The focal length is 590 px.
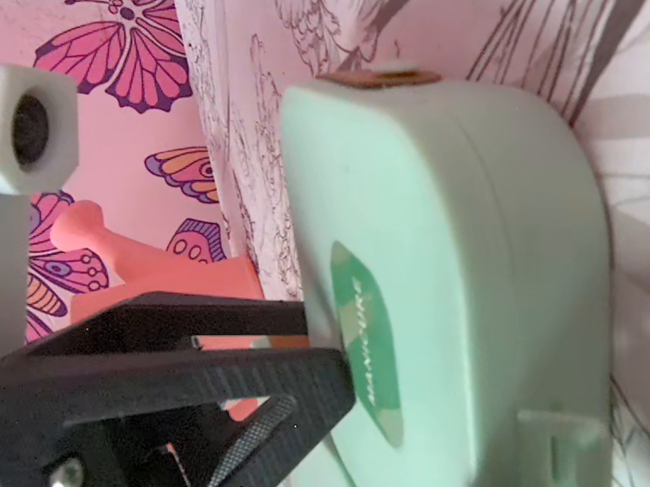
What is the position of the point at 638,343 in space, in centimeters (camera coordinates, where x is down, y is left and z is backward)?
(1.6, -5.0, -8.6)

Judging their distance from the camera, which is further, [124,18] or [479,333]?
[124,18]

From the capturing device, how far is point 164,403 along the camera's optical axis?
155 mm

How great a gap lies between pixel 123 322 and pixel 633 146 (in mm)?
176

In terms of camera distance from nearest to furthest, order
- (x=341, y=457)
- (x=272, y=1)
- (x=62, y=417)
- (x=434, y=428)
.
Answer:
(x=434, y=428) < (x=62, y=417) < (x=341, y=457) < (x=272, y=1)

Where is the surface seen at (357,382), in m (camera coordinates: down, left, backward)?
(0.032, -0.010, -0.154)

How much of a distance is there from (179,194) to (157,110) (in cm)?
8.7

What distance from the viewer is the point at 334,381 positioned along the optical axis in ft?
0.511

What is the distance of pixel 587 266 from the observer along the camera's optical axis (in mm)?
88

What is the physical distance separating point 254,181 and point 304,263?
0.244 metres

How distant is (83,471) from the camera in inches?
6.18

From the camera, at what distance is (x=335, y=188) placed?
0.440ft

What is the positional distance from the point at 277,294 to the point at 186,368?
0.876ft

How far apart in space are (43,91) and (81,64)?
548mm

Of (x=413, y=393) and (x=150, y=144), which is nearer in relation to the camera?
(x=413, y=393)

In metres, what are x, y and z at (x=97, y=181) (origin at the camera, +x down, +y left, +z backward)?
(-0.061, 0.215, -0.691)

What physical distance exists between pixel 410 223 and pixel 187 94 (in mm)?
651

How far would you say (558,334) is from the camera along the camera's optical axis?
8.8 cm

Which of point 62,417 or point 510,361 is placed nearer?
point 510,361

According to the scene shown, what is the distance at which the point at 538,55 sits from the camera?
97 millimetres

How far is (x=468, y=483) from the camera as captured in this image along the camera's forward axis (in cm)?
9.4

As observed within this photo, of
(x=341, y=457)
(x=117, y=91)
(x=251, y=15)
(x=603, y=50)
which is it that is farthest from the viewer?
(x=117, y=91)

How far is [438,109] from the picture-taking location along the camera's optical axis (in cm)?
9.5
